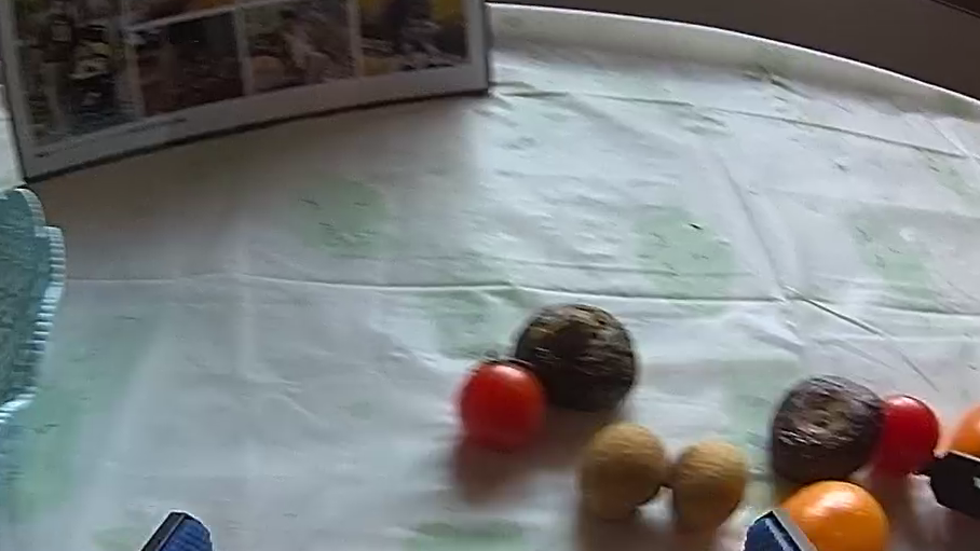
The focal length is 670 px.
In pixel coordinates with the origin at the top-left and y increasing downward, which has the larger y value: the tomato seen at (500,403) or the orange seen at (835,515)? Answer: The orange.
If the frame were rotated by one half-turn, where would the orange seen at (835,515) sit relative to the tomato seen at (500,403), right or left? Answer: Left.
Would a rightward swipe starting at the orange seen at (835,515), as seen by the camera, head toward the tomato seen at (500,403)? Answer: No.
